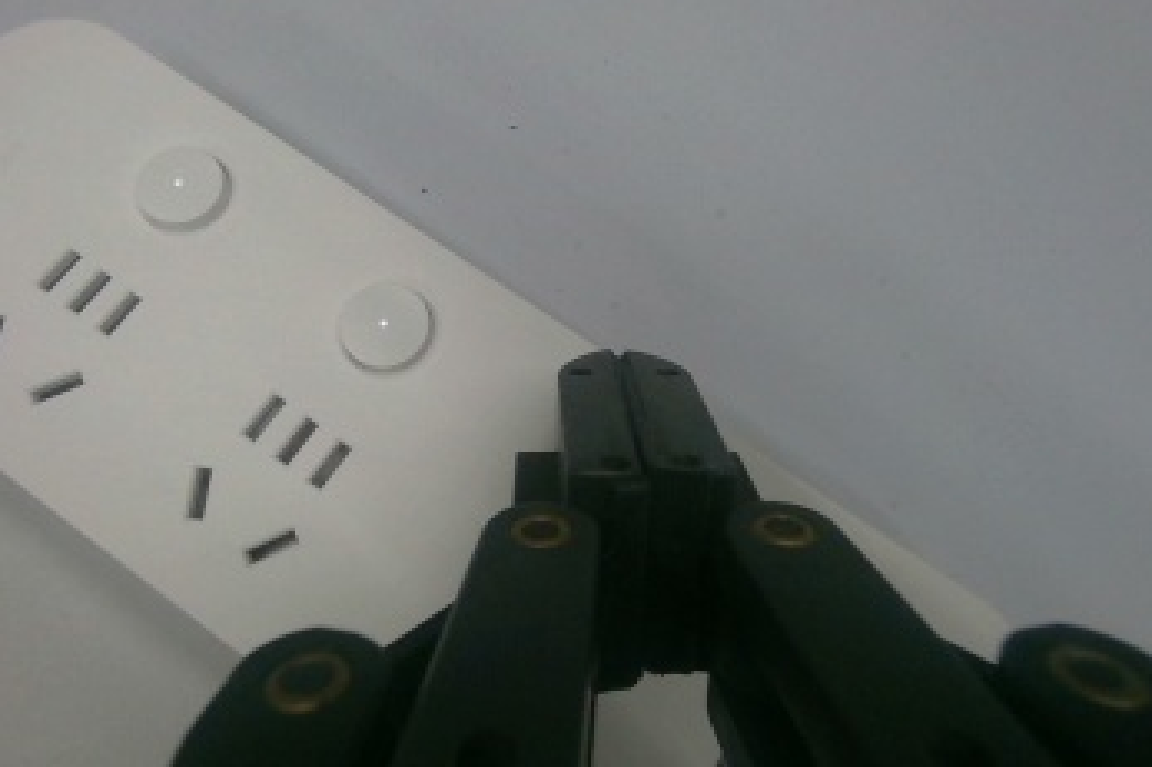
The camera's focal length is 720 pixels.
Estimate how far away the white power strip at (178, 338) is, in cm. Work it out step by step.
True size ~ 6.5 cm
Opposite edges: (63, 515), (298, 157)
Size in pixels = sqrt((298 - 63)**2 + (515 - 157)**2) = 428 px
Depth = focal length * true size / size in pixels = 720 * 6.5 / 428 = 10.9 cm
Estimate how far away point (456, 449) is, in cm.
10.7
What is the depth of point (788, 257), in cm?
15.2
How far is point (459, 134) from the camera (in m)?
0.155
